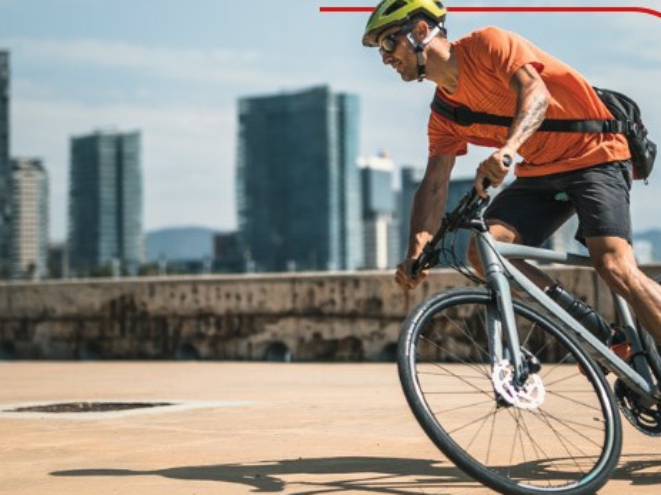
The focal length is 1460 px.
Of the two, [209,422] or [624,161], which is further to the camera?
[209,422]

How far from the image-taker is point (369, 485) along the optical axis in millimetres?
5129

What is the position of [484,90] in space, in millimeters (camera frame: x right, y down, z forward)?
(565, -576, 5341)

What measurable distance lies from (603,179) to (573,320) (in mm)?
555

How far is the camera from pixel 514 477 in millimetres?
5250

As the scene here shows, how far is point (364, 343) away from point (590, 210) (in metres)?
9.34

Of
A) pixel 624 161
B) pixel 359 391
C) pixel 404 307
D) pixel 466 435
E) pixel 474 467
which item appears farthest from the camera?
pixel 404 307

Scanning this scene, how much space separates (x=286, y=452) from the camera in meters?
6.19

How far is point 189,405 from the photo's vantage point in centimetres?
879

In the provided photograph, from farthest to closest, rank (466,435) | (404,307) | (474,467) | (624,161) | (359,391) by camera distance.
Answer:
1. (404,307)
2. (359,391)
3. (466,435)
4. (624,161)
5. (474,467)

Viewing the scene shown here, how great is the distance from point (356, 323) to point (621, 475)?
9382 mm

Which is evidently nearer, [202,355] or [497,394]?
[497,394]

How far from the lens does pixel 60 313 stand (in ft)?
55.4

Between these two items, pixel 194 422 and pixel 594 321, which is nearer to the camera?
pixel 594 321

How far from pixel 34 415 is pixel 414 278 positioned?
11.7ft

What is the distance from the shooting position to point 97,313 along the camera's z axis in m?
16.5

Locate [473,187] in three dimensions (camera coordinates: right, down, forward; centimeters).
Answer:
(49, -21, 500)

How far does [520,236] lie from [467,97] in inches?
23.6

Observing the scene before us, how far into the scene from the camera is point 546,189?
5593mm

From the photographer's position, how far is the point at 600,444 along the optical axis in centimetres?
531

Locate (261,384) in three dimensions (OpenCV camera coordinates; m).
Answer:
(-0.51, 1.02, 10.87)

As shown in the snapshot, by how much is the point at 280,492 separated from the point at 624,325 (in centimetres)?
151

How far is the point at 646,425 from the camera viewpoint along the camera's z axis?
5.46 meters
